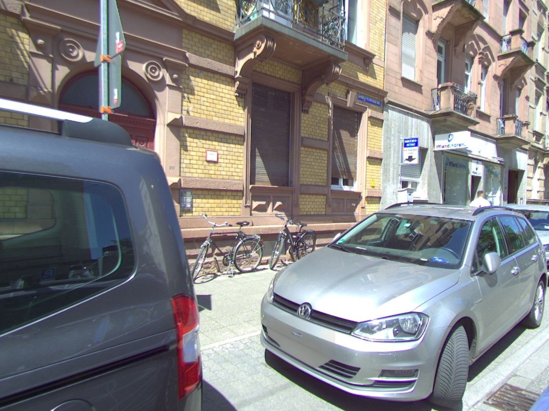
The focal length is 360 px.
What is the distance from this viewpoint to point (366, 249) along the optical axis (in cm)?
452

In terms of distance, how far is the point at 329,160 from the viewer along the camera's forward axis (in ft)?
29.7

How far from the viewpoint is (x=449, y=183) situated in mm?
14133

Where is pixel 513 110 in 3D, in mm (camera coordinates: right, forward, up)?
(10086, 14790, 3814)

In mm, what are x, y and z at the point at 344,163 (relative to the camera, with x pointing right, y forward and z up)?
(1907, 9444, 1075)

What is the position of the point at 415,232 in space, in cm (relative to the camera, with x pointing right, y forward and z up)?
(196, 490, -36)

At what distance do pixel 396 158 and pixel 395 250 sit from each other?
624 centimetres

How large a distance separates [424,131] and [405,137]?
7.77 ft

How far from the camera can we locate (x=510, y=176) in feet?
61.2

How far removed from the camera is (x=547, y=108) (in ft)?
66.9

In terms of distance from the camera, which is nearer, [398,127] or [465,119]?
[398,127]

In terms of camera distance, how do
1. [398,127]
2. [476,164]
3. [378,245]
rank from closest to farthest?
[378,245]
[398,127]
[476,164]

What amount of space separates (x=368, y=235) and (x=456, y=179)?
445 inches

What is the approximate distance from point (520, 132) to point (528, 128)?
333cm

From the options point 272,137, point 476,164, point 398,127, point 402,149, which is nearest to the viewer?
point 272,137

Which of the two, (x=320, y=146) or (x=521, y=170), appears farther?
(x=521, y=170)

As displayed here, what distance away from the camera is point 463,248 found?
4428mm

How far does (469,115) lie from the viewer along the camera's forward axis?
12051 millimetres

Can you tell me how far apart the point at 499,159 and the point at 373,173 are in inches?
365

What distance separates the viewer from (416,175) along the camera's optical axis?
11.8m

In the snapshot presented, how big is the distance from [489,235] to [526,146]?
60.4ft

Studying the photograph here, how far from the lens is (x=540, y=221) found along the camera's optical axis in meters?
8.62
